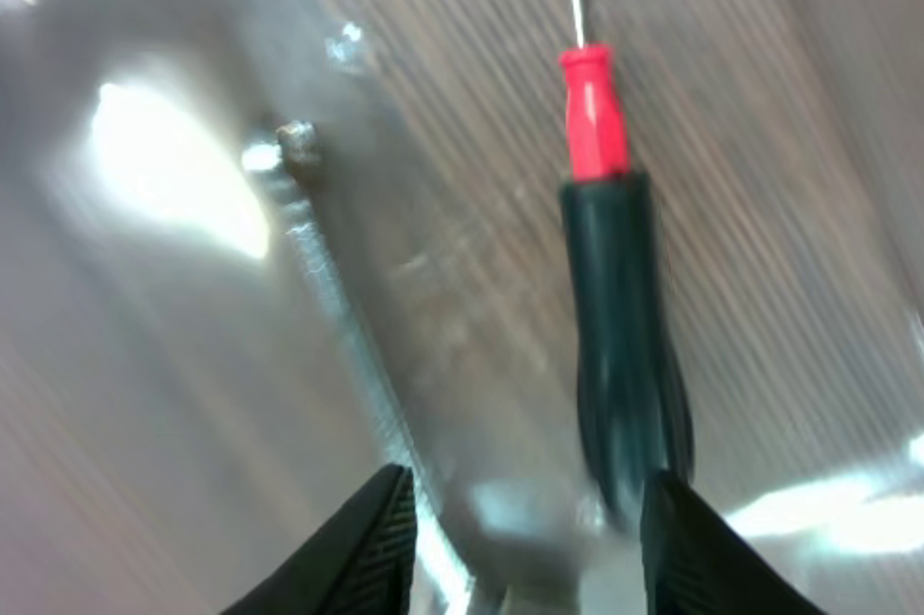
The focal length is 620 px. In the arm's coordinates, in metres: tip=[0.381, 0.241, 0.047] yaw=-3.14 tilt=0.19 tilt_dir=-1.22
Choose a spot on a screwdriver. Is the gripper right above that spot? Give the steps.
Screwdriver: pixel (635, 417)
Spot straight below the gripper: (544, 366)
Error right in the picture ~ 0.019 m
Error up in the picture ~ -0.003 m
Picture right, in the arm's axes = (cos(yaw), sin(yaw)) = (cos(-3.14), sin(-3.14)) = (-1.000, -0.002)
Picture up, in the arm's axes = (-sin(yaw), cos(yaw)) = (0.002, -1.000)
Move = error right * picture right + error up * picture up = 0.019 * (-1.000, -0.002) + (-0.003) * (0.002, -1.000) = (-0.019, 0.003) m
New position = tip + move = (0.381, 0.241) + (-0.019, 0.003) = (0.362, 0.244) m
Length of the move = sqrt((-0.019)**2 + 0.003**2) = 0.019 m
Lined up (within 0.02 m)? 0.019 < 0.02, so yes
